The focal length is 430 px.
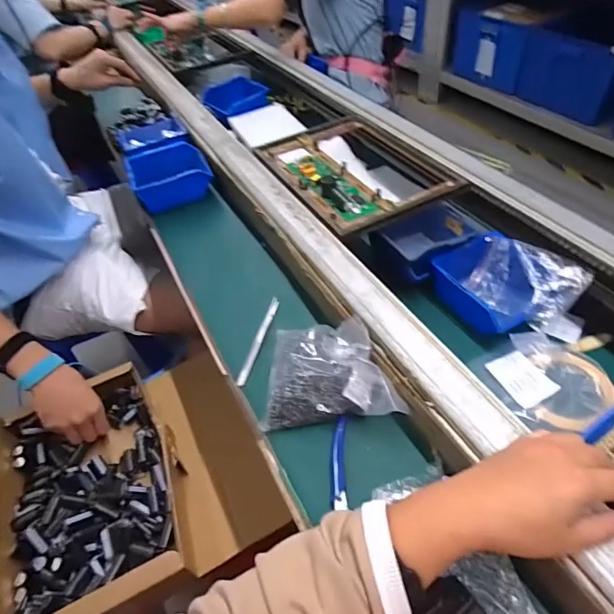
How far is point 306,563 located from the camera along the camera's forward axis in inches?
11.94

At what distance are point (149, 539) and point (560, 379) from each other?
56.6 centimetres

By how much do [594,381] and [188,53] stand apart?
4.245 feet

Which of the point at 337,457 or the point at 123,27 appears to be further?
the point at 123,27

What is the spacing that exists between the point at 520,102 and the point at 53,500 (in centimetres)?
277.6

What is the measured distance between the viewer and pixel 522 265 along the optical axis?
582 mm

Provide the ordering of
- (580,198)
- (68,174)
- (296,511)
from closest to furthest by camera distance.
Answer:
1. (296,511)
2. (68,174)
3. (580,198)

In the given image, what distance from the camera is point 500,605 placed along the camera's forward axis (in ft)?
1.074

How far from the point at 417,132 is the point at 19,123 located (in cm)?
76.3

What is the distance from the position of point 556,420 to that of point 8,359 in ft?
2.375

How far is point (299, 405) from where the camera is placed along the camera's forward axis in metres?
0.445

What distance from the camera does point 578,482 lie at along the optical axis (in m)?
0.277

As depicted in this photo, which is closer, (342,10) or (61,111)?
(61,111)

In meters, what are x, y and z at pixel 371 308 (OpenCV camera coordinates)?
(0.070, 0.002, 0.468)

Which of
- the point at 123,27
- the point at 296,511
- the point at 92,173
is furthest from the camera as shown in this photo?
the point at 123,27

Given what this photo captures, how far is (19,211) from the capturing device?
739mm

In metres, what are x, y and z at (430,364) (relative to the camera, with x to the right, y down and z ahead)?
(0.119, 0.055, 0.414)

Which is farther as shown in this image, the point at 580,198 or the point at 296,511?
the point at 580,198

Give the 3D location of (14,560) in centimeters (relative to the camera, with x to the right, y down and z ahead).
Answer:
(-38.3, 33.2, 56.6)

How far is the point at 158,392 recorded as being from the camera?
72.8cm

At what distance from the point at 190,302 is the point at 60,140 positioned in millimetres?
813

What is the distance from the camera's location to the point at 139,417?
0.721 metres

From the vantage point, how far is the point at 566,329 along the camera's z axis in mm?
586
